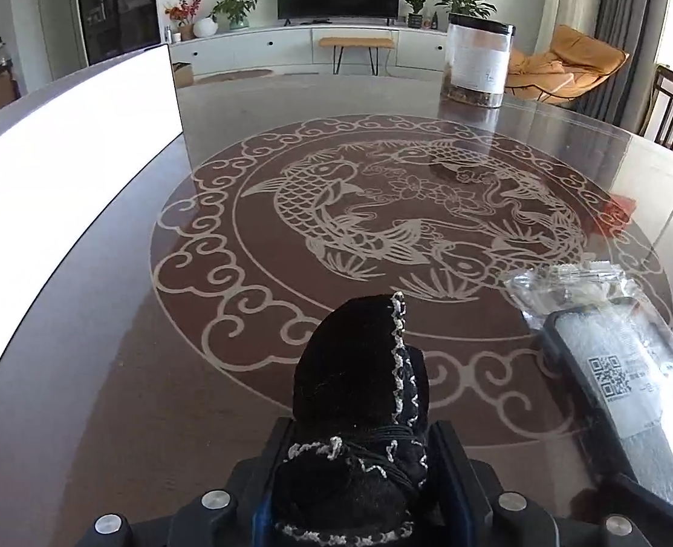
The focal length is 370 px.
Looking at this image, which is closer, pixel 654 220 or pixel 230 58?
pixel 654 220

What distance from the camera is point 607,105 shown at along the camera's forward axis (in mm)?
1880

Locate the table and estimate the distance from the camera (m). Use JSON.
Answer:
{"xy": [85, 376], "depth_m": 0.144}

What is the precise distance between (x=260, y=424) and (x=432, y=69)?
2.899 metres

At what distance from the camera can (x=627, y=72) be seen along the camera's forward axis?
1627 millimetres

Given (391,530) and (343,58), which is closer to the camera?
(391,530)

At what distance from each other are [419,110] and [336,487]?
1.319 feet

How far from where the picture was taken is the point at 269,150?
30.1 centimetres

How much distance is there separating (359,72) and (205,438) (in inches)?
112.04

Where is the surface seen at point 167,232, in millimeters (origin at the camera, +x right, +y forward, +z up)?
(-108, 220, 29)

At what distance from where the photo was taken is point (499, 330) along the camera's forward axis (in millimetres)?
160

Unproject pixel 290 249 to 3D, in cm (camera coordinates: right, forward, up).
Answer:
(-2.5, 20.2, 1.3)

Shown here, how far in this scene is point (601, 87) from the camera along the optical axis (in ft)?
6.129

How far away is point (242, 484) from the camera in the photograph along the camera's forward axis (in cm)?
7.8

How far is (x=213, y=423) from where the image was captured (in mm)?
129

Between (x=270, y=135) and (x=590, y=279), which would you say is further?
(x=270, y=135)

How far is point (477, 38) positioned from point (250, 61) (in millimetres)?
2726

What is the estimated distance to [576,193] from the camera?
267 millimetres
